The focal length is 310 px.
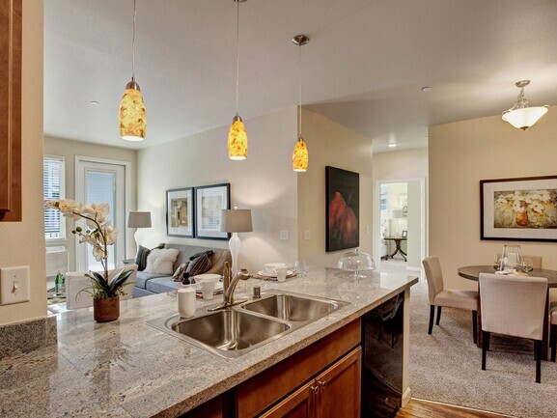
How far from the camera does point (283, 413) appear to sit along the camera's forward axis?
3.89 ft

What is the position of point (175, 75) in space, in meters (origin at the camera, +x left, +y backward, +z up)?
(0.98, -3.00, 1.27)

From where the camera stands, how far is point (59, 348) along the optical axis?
45.1 inches

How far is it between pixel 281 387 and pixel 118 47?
8.80ft

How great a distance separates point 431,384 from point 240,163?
3334mm

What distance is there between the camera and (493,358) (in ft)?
9.54

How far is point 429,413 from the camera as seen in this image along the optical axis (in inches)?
85.5

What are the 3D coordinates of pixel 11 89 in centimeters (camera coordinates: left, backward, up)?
(75, -90, 34)

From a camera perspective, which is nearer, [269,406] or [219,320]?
[269,406]

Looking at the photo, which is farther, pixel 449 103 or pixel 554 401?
pixel 449 103

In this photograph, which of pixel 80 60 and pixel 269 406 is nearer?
pixel 269 406

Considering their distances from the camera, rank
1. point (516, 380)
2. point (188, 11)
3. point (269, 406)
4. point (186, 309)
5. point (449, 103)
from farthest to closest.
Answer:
point (449, 103)
point (516, 380)
point (188, 11)
point (186, 309)
point (269, 406)

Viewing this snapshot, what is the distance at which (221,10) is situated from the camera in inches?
80.0

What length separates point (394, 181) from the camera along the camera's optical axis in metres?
6.59

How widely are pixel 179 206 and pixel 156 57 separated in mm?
3216

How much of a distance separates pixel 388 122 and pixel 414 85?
4.39ft

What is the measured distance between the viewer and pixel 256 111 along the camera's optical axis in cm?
406

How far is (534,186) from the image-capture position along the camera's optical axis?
401 centimetres

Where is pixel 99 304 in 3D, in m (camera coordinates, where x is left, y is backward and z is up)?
(0.79, -1.40, -0.42)

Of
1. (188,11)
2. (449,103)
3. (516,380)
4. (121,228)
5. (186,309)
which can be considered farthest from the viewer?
(121,228)

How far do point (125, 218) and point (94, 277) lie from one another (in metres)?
5.42

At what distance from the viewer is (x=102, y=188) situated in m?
6.03

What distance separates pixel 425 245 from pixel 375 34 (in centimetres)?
525
